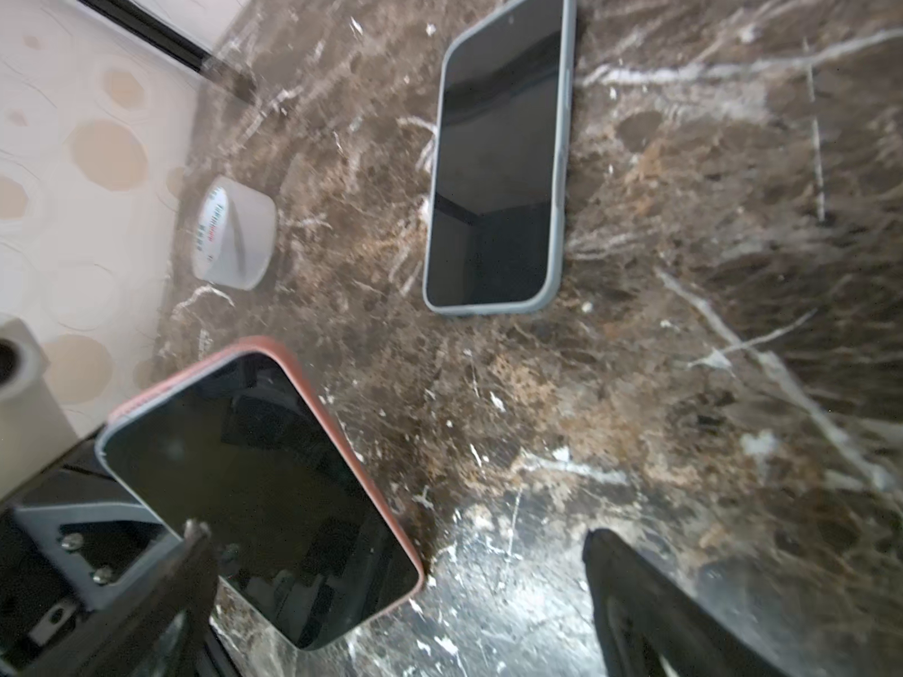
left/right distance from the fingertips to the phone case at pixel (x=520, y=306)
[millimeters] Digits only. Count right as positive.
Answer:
53
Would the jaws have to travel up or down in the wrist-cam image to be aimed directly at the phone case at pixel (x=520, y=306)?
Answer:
up
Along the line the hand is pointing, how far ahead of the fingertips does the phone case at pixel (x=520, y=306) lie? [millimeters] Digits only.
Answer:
96
